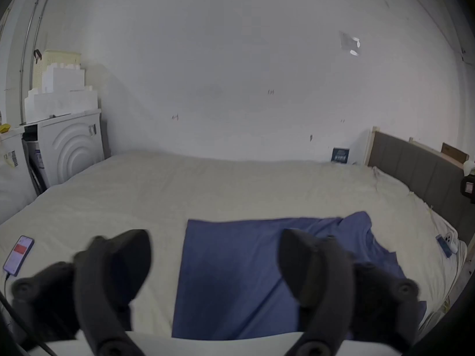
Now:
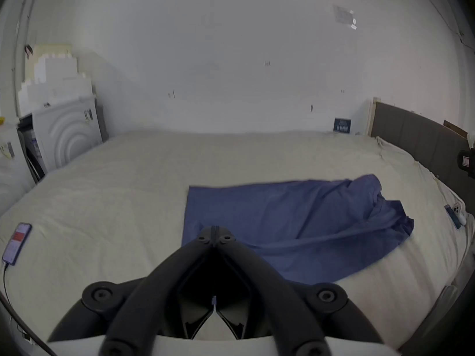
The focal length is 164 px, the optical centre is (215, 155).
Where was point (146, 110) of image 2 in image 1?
[149, 131]
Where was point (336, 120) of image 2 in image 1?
[335, 149]
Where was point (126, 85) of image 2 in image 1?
[131, 104]
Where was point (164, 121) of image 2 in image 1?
[166, 143]
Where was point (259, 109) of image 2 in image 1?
[260, 138]
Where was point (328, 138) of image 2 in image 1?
[326, 169]
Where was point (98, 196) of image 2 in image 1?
[100, 220]
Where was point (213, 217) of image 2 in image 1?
[209, 252]
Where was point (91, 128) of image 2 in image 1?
[95, 144]
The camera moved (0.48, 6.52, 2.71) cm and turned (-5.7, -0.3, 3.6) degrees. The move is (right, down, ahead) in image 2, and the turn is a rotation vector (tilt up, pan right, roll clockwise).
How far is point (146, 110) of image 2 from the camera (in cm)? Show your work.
Same point in image 1: (149, 131)
Lens distortion: too large to triangulate
Depth ≈ 111.9 cm
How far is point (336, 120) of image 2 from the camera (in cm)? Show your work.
Same point in image 1: (335, 149)
Lens distortion: too large to triangulate
Depth ≈ 102.2 cm
